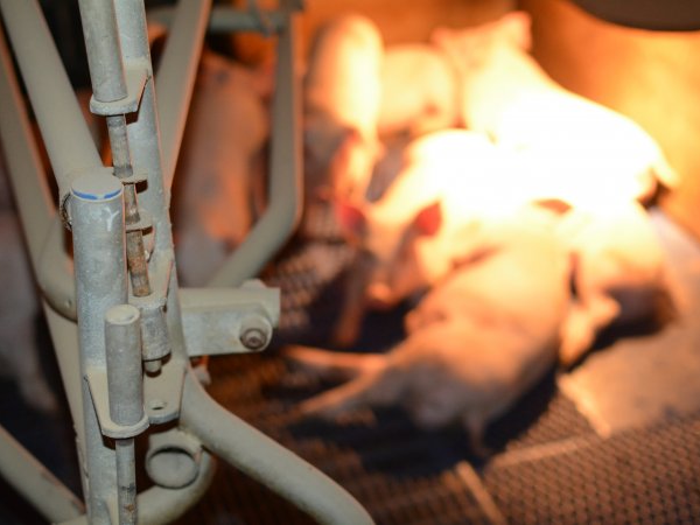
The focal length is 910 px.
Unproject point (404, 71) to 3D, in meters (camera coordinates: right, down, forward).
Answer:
(0.21, -0.73, 3.48)

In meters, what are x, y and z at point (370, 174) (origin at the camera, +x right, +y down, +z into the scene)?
(0.07, -0.30, 3.06)

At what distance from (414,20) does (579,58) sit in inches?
31.0

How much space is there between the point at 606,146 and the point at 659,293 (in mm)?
489

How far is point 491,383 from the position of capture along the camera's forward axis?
2.17m

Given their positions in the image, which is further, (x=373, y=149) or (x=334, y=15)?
(x=334, y=15)

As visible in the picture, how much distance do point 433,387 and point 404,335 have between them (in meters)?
0.46

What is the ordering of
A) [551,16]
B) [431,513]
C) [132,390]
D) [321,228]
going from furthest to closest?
[551,16], [321,228], [431,513], [132,390]

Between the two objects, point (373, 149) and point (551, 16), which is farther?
point (551, 16)

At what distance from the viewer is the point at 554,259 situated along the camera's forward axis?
2.56 metres

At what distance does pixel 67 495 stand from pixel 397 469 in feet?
3.78

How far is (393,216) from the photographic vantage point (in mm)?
2672

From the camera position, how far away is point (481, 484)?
2159 mm

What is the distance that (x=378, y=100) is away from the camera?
338cm

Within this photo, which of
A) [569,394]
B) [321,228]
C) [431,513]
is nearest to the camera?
[431,513]

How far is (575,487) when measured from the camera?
2153mm

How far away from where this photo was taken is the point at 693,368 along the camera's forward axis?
8.51 feet

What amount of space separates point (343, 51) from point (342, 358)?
1383mm

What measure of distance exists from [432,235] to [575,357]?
0.54m

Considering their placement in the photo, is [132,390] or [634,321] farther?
[634,321]

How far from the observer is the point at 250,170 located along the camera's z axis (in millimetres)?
2676

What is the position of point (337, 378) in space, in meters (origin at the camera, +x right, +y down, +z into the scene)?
(-0.03, 0.31, 2.39)

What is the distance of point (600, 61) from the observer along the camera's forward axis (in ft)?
11.5
